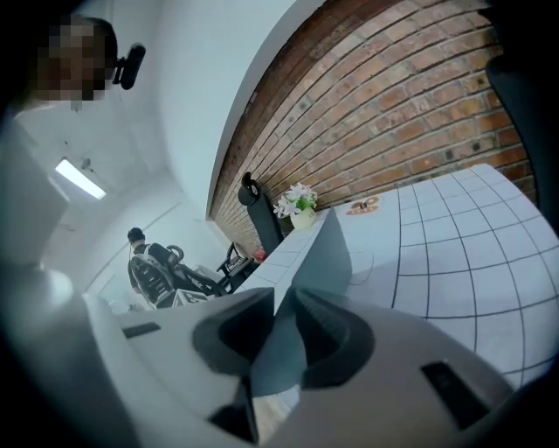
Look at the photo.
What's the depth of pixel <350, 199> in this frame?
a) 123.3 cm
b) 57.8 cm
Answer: b
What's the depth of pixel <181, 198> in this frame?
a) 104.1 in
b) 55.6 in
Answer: a
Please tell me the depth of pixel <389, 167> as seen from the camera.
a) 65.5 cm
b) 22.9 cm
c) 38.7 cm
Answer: c
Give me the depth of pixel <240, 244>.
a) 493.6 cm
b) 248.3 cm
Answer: b
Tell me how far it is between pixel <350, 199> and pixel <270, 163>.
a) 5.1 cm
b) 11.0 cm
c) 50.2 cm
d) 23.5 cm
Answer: c
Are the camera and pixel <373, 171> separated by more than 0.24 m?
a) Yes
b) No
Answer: a
